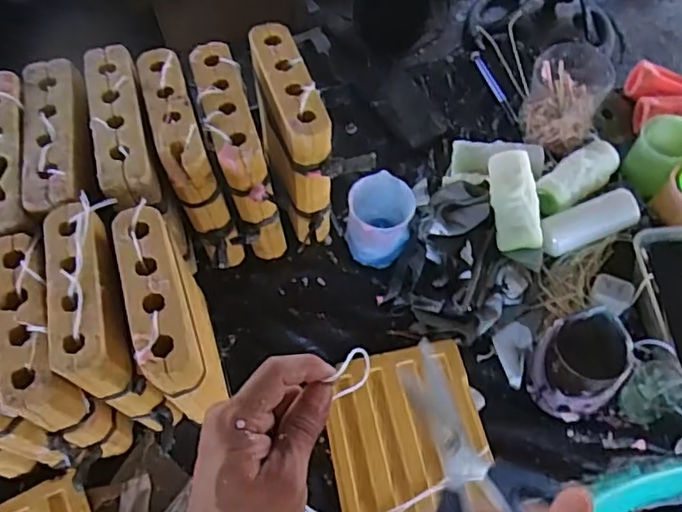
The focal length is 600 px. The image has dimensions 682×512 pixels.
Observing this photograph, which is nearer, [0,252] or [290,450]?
[290,450]

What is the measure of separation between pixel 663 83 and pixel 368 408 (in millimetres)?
616

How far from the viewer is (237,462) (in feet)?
1.083

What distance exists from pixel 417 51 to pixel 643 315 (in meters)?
1.350

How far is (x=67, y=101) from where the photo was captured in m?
0.605

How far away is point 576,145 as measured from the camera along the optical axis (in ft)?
2.522

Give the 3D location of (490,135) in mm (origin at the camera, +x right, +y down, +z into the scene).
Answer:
(202, -163, 813)

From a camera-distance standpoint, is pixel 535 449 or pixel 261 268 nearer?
pixel 535 449

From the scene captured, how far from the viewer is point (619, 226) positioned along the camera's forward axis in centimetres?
69.9

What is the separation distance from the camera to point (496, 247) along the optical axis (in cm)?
69.8

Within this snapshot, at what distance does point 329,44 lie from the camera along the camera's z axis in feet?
6.072

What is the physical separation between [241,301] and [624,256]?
455 mm

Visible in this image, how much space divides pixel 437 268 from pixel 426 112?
0.253 meters

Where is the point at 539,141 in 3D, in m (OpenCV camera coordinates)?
(0.252, -0.146, 0.763)

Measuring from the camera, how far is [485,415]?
0.634 meters

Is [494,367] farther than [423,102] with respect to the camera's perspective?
No

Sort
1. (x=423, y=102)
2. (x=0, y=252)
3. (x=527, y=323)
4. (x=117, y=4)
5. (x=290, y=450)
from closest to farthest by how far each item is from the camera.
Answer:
(x=290, y=450) < (x=0, y=252) < (x=527, y=323) < (x=423, y=102) < (x=117, y=4)

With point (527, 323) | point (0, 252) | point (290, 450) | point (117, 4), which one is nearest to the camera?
point (290, 450)

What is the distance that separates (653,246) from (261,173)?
1.471 feet

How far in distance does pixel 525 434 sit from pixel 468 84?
0.494 metres

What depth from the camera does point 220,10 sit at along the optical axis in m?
1.838

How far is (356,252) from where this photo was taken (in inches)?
28.73

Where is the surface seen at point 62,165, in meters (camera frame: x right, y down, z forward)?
(-0.261, -0.085, 0.560)
